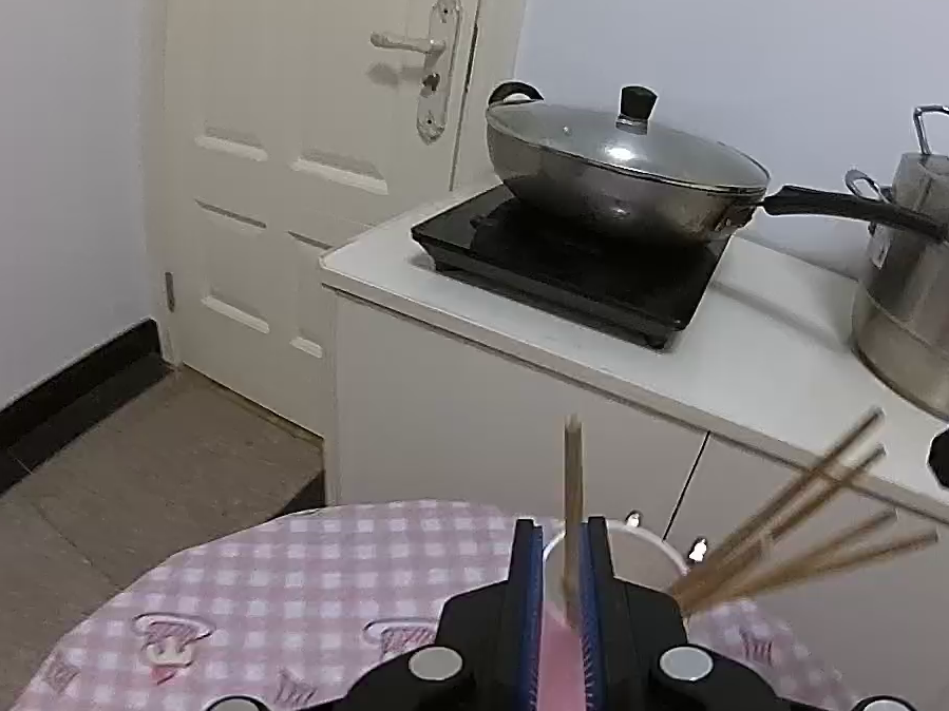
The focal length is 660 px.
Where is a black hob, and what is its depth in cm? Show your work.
Location: (576, 268)
Opposite edges: (411, 227), (702, 298)
Apparent size = √((702 - 411)² + (298 - 227)²) = 300 px
Actual size ≈ 28.7 cm
Depth = focal length × actual size / apparent size = 660 × 28.7 / 300 = 63.1 cm
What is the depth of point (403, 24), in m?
0.964
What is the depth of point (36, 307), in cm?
118.6
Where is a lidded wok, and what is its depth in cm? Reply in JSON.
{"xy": [619, 168], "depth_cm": 56.4}
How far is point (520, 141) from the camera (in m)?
0.602
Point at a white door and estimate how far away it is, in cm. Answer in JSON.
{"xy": [344, 41], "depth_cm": 101.6}
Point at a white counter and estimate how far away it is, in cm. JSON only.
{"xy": [766, 400], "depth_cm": 56.2}
